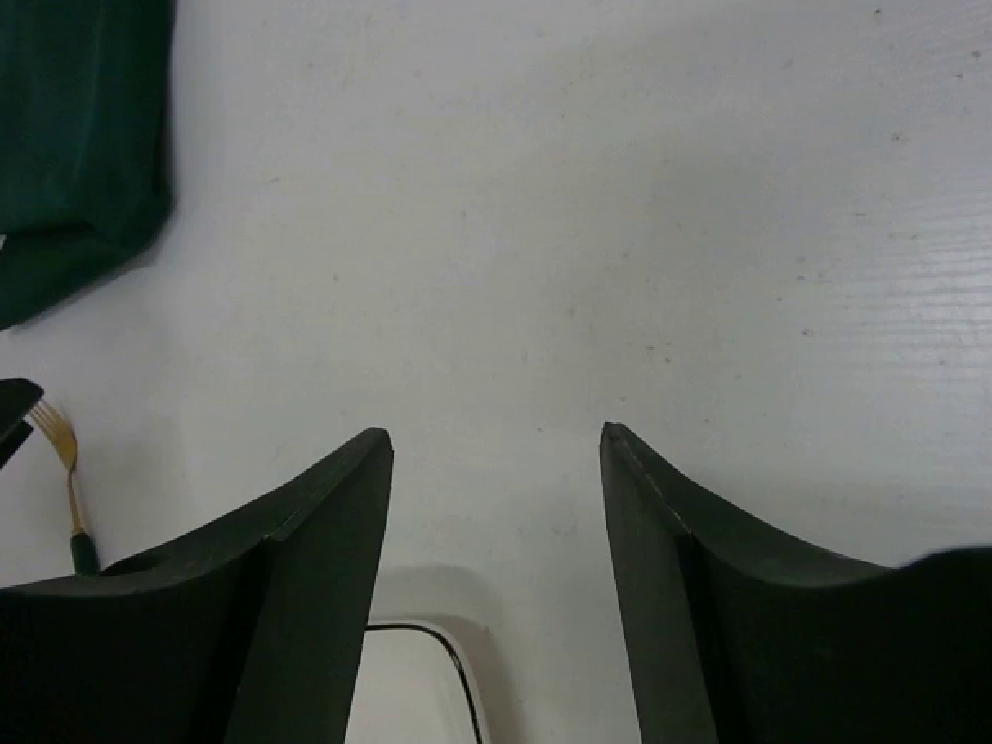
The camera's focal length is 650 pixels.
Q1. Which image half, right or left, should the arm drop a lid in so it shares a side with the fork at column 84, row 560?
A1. left

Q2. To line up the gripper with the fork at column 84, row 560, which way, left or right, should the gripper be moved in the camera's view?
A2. left

